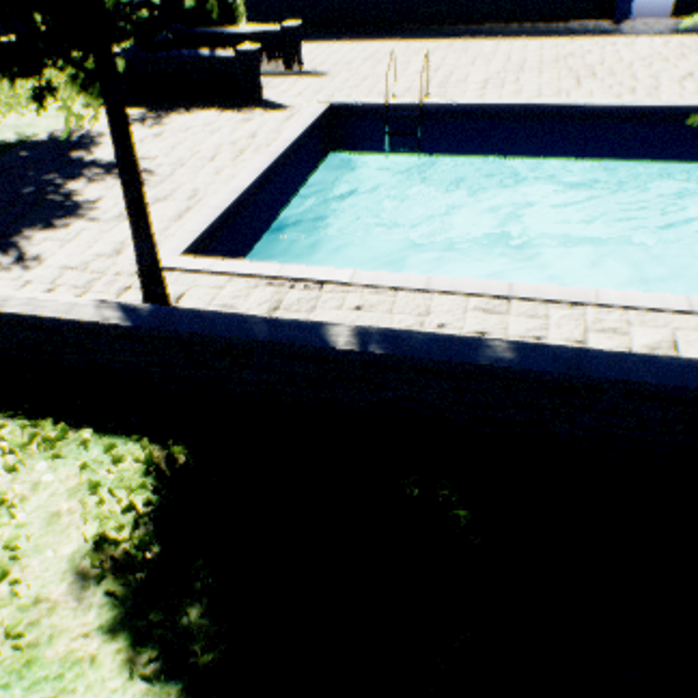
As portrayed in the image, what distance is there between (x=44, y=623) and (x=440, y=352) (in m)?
3.12

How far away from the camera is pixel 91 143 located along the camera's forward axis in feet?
41.4

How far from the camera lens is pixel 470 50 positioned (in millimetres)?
18515

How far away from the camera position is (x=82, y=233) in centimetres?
900

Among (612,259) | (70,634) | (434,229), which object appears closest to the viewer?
(70,634)

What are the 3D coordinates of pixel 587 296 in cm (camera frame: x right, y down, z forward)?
(235, -53, 713)

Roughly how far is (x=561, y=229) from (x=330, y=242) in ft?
15.3

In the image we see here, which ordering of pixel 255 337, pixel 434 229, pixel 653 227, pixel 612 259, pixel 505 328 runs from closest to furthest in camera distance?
pixel 255 337 < pixel 505 328 < pixel 612 259 < pixel 653 227 < pixel 434 229

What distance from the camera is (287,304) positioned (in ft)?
23.7

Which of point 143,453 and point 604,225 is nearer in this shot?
point 143,453

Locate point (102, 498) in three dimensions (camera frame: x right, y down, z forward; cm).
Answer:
(-178, 107, 482)

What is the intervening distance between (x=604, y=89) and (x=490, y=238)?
3806 millimetres

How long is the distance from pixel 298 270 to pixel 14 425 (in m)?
3.48

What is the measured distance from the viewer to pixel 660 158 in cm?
1359

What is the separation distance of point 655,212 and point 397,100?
18.3ft

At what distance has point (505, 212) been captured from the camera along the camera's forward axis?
14784mm

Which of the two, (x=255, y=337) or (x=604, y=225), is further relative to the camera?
(x=604, y=225)

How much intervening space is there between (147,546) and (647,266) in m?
10.5

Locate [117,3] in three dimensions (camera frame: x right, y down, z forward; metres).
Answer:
(-2.12, -3.15, 6.12)

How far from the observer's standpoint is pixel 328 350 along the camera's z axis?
202 inches

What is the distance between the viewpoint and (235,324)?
5314mm

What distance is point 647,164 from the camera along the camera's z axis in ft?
44.9

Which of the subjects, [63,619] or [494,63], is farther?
[494,63]
